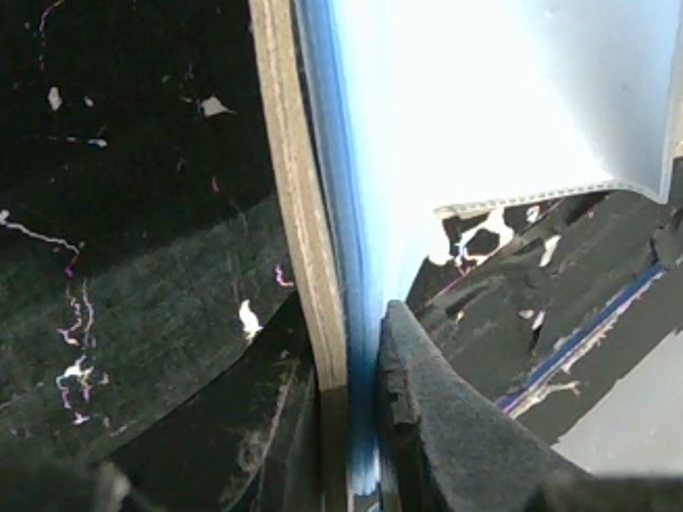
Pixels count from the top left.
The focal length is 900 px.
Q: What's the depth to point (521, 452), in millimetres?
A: 83 mm.
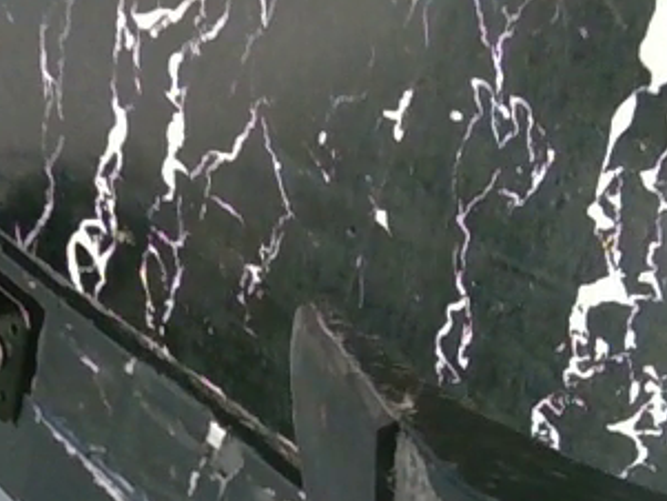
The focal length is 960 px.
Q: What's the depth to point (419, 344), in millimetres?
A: 323 mm.
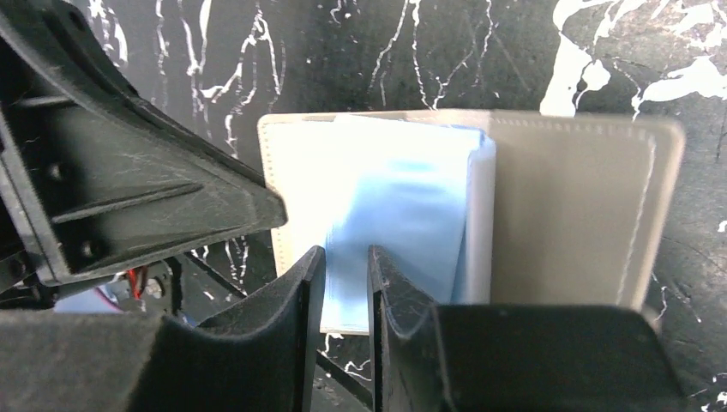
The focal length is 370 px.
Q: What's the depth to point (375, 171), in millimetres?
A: 137 mm.
